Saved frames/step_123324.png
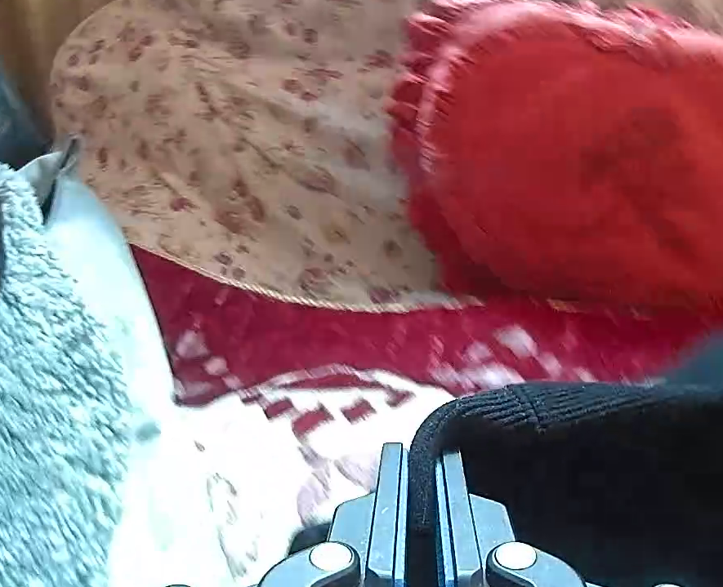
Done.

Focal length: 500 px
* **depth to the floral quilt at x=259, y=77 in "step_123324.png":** 22 inches
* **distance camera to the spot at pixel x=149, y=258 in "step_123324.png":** 18 inches
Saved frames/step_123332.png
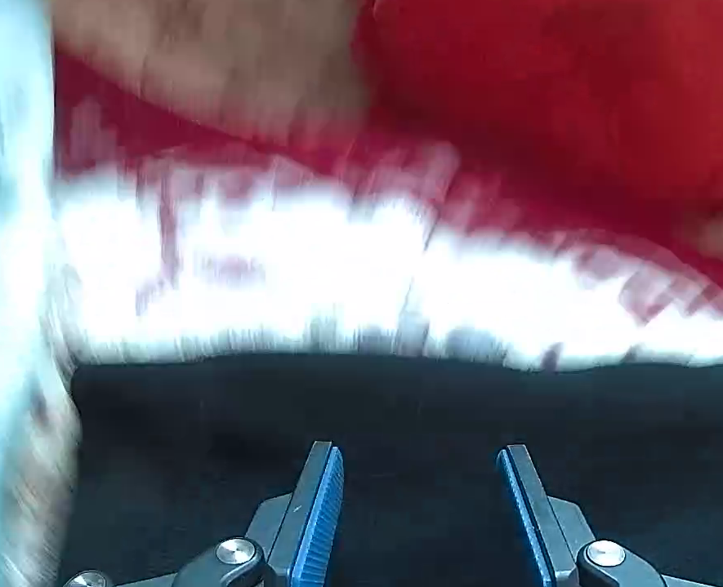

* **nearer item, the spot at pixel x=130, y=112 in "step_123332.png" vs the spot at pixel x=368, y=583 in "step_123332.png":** The spot at pixel x=368, y=583 in "step_123332.png"
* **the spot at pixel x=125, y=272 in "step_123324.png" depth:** 15 inches
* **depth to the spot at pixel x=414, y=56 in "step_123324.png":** 17 inches
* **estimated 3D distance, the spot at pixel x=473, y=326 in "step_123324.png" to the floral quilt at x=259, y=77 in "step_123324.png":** 16 inches
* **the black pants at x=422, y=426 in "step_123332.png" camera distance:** 6 inches
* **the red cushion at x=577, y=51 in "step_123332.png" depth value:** 13 inches
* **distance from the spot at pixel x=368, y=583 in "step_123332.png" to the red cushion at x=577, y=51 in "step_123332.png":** 14 inches
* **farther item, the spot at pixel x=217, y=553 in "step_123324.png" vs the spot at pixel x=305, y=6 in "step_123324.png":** The spot at pixel x=305, y=6 in "step_123324.png"
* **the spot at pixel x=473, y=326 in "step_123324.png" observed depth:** 15 inches
